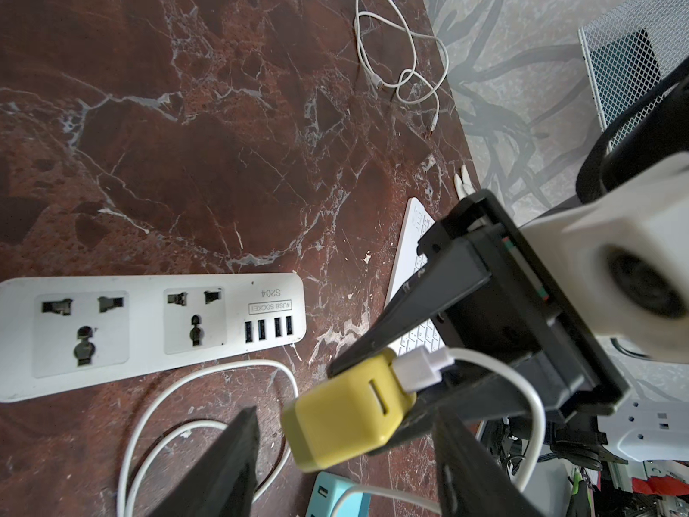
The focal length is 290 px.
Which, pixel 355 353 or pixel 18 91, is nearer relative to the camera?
pixel 355 353

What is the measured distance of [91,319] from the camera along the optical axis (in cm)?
14.0

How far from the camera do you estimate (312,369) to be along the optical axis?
0.257 metres

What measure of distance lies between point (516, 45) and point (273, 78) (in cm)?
54.5

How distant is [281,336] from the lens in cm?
20.8

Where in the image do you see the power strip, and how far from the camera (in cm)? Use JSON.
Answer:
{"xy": [135, 327], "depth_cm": 15.1}

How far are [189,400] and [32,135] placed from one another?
0.167 m

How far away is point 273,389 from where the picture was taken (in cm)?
23.0

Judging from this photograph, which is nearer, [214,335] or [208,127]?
[214,335]

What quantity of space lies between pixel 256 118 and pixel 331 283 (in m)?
0.157

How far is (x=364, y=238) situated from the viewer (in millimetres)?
330

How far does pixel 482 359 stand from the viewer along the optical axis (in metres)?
0.113

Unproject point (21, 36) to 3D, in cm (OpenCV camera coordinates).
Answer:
(-17.9, -11.5, 16.0)

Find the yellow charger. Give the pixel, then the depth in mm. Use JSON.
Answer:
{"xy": [348, 414], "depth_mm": 106}

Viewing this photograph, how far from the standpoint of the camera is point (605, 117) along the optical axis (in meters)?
0.433

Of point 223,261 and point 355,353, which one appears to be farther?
point 223,261

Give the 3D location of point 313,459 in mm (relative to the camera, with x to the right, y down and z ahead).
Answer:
(-12, 72, 112)

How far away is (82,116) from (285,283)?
155 millimetres

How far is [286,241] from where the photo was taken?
258 mm
